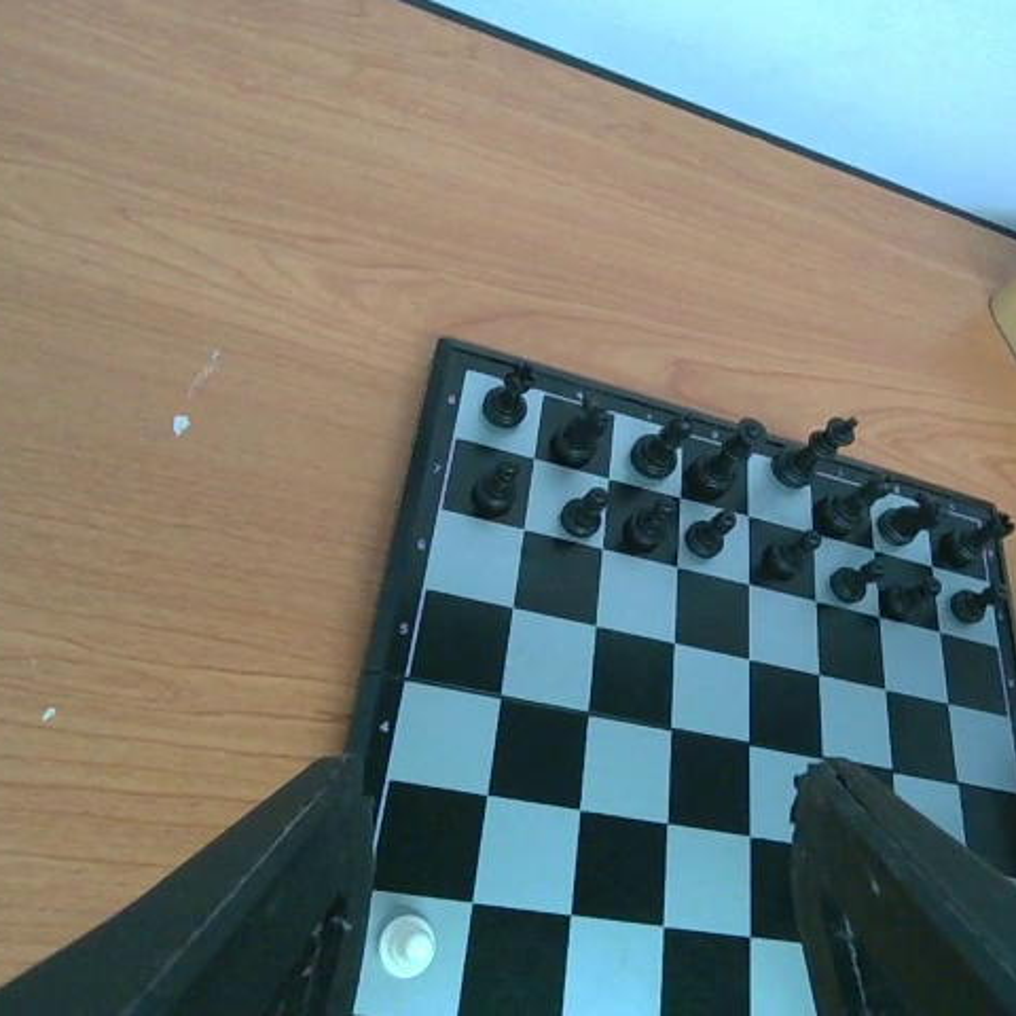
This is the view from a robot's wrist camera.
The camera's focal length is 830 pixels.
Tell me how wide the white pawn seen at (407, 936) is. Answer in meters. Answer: ~0.016 meters
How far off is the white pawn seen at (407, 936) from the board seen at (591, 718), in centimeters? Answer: ~8.9 centimeters
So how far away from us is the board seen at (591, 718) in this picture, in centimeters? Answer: ~28.7 centimeters
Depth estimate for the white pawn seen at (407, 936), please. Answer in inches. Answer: ~9.3 inches
